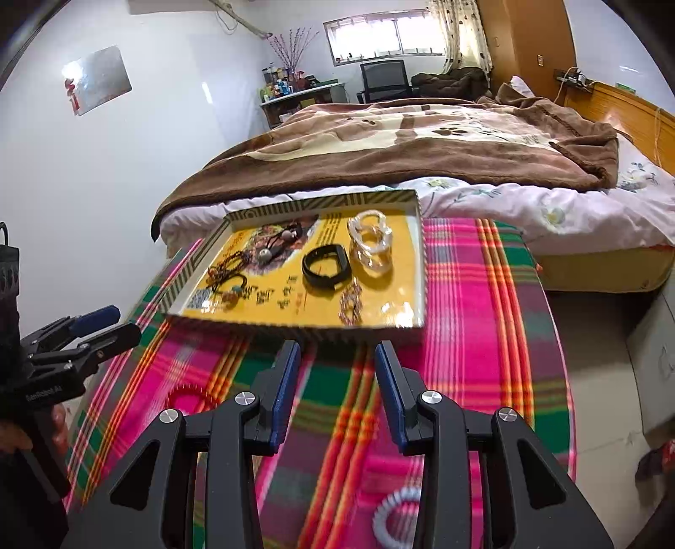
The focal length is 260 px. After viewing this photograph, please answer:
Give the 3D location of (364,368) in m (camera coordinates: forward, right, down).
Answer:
(0.213, 0.025, 0.072)

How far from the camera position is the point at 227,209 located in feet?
2.094

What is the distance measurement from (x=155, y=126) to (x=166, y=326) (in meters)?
1.550

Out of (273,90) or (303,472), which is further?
(273,90)

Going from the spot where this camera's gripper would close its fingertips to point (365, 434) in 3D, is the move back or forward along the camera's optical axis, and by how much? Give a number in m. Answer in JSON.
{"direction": "forward", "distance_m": 0.042}

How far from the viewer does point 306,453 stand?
16.9 cm

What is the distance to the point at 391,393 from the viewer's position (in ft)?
0.274

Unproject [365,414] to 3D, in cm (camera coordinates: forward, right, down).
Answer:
(18.4, 2.4, 10.1)

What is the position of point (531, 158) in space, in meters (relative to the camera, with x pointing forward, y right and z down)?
(0.545, 0.589, -0.377)

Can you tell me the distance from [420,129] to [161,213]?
1017 millimetres

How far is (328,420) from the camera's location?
18.6 centimetres

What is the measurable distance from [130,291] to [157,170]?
28.95 inches

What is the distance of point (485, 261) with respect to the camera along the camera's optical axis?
0.858 ft

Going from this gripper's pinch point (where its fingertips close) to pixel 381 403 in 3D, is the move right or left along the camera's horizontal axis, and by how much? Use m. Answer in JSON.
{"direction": "right", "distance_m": 0.035}

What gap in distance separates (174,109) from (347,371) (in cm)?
189.6

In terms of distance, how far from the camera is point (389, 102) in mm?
1376

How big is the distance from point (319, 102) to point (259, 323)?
99.24 inches

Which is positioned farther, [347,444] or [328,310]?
[328,310]

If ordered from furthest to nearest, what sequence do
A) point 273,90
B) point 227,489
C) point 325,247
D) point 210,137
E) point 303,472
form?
point 273,90, point 210,137, point 325,247, point 303,472, point 227,489

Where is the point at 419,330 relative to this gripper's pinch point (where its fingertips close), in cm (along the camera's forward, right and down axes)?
(6.4, 6.5, 0.0)

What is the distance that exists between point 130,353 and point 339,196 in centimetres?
39.8

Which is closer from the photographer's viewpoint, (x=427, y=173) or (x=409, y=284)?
(x=409, y=284)

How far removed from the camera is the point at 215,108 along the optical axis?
4.994ft

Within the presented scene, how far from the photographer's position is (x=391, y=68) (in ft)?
5.741

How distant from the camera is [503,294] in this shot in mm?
225

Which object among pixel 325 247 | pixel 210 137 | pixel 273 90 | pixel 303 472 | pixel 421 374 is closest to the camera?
pixel 303 472

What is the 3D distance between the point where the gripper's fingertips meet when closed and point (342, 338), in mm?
93
